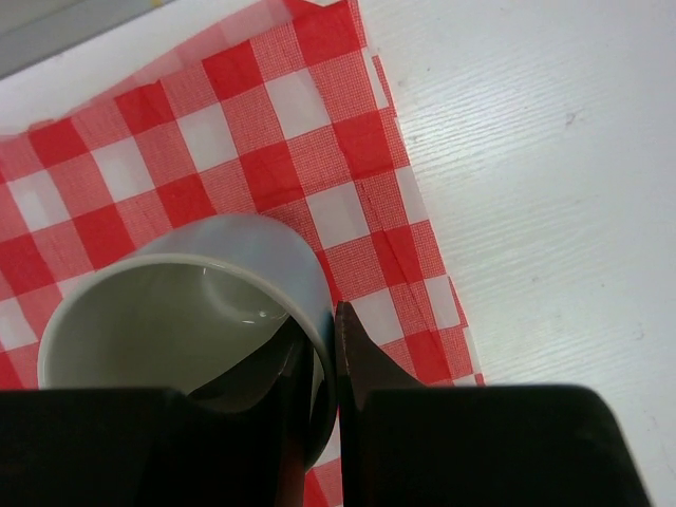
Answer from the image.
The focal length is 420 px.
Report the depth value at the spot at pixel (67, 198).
24.7 cm

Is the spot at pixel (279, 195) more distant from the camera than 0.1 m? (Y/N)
Y

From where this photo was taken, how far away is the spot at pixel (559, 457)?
3.0 cm

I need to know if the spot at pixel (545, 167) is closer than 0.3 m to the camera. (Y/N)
Y

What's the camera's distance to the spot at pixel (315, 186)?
23.8 cm

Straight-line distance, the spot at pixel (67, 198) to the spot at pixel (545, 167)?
28.2 cm

